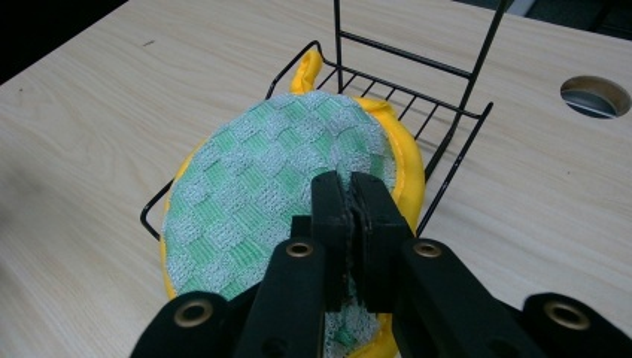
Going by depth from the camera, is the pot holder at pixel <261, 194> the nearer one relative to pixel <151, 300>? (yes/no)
yes
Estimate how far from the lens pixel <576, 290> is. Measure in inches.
approx. 7.6 in
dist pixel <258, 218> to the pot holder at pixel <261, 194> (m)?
approx. 0.010 m
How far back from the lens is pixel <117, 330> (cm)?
approx. 21.6 cm
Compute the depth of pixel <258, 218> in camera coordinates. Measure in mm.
approx. 114 mm
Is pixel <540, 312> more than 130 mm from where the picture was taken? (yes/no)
no
